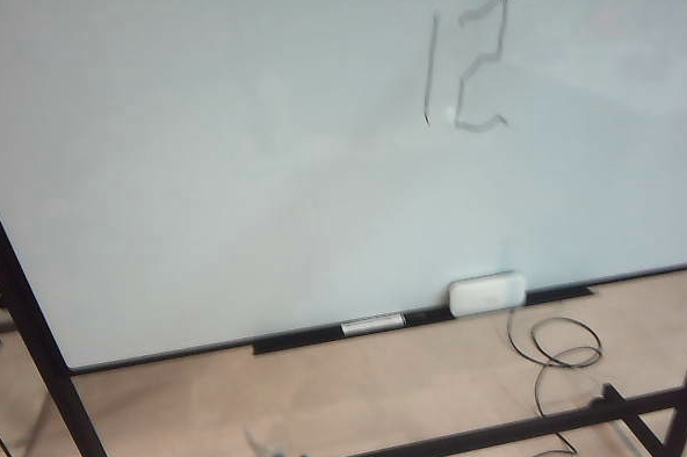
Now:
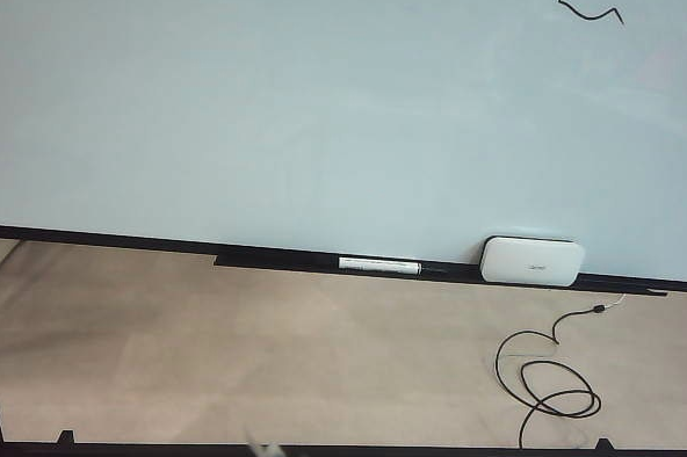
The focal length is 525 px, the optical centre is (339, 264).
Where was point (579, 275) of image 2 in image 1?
[527, 295]
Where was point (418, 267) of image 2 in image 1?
[402, 317]
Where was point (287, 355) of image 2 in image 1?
[326, 366]
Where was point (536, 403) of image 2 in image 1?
[548, 360]
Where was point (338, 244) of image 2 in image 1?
[336, 315]
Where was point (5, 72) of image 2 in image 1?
[79, 268]
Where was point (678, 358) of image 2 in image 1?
[675, 287]
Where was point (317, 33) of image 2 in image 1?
[286, 187]
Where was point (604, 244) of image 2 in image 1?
[539, 266]
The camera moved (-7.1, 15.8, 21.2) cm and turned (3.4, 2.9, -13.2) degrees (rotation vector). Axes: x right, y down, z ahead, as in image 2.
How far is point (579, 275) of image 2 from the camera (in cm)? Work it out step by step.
In image 1: (527, 295)
Lens distortion: small
Corrected for the turn = (527, 295) rotated by (-3.4, -2.9, 13.2) degrees = (484, 364)
Parallax in x = 484 - 579 = -95 px
Pixels from centre = 484 - 339 = 145 px
Depth = (focal length × move right - pixels from centre × move ahead) / parallax = (525 × (-7.1) - 145 × 21.2) / (-95) = (-3727.5 - 3074) / (-95) = -6801.5 / (-95) = 71.6 cm
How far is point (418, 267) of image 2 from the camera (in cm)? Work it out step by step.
In image 1: (402, 317)
Lens distortion: small
Corrected for the turn = (402, 317) rotated by (-3.4, -2.9, 13.2) degrees = (358, 358)
Parallax in y = 358 - 267 = 91 px
Pixels from centre = 358 - 264 = 94 px
Depth = (focal length × move down - pixels from centre × move ahead) / parallax = (525 × 15.8 - 94 × 21.2) / 91 = (8295 - 1992.8) / 91 = 6302.2 / 91 = 69.3 cm
